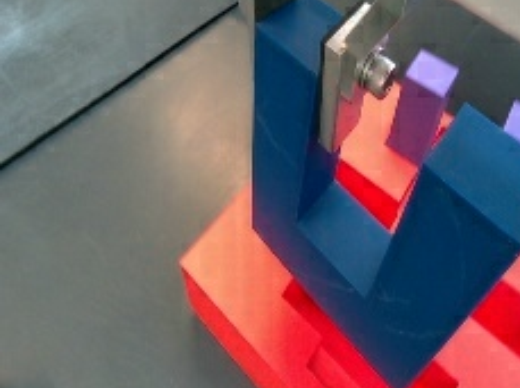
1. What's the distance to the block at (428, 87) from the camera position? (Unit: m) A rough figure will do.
That's 0.25 metres.
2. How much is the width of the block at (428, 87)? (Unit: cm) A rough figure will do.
Close to 3 centimetres.
